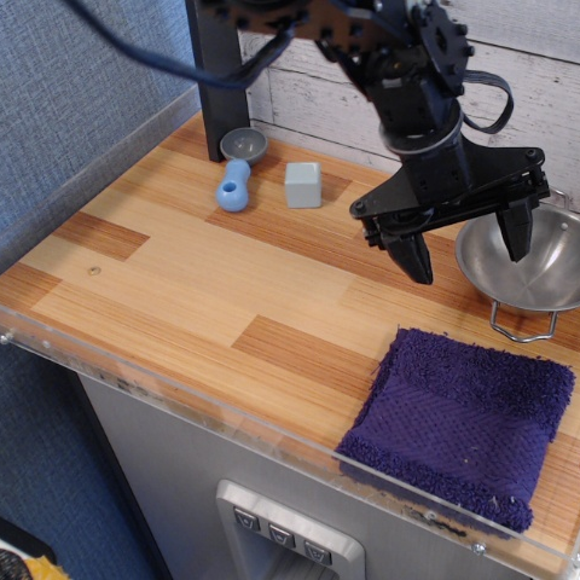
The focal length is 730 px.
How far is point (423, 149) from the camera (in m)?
0.331
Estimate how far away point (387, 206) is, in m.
0.381
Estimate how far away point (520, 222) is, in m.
0.385
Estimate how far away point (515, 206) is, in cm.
37.5
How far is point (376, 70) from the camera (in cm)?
31.7
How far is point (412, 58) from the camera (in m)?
0.314
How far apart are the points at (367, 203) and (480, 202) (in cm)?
5.9
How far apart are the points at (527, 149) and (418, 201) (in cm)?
6.1
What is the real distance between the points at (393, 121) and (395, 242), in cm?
7.7
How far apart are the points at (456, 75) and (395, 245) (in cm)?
10.3
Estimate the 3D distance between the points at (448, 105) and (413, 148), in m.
0.027
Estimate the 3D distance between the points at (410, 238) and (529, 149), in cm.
7.7
